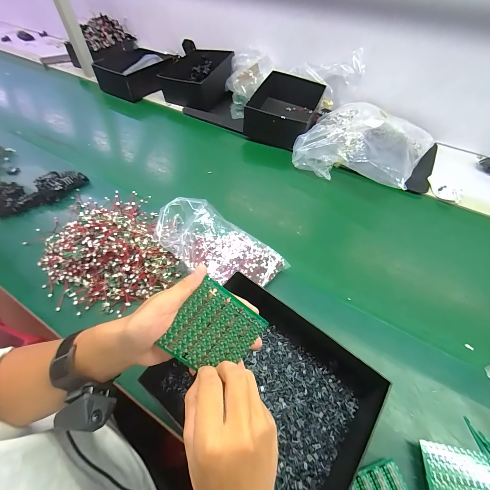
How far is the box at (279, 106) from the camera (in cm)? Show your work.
Edge pixels: (292, 75), (270, 146)
True size ≈ 22.8 cm
Size in the image = sqrt((292 - 270)^2 + (146 - 75)^2) = 74 px
Focal length ≈ 250 px
Depth = focal length * true size / size in the image = 250 * 22.8 / 74 = 77.0 cm
